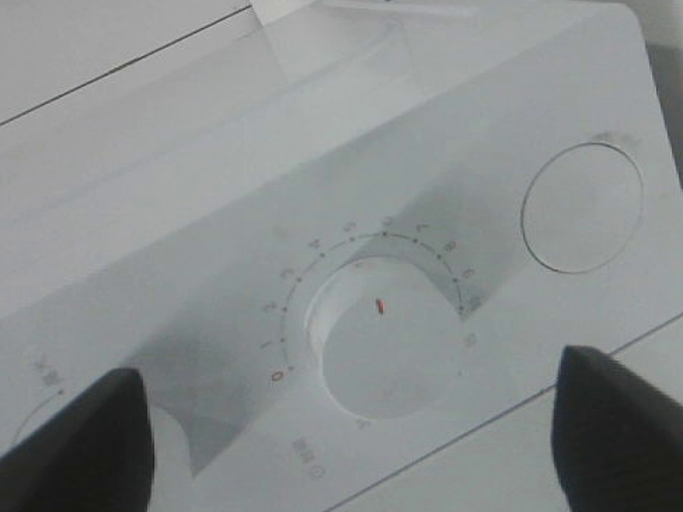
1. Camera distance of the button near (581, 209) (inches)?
7.2 inches
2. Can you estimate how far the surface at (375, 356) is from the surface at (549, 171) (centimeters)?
6.5 centimeters
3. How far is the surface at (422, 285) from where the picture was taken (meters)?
0.166 meters
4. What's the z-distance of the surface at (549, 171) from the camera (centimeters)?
17.8 centimeters
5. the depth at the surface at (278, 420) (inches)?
7.1 inches
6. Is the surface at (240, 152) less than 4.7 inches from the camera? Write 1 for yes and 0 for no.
0
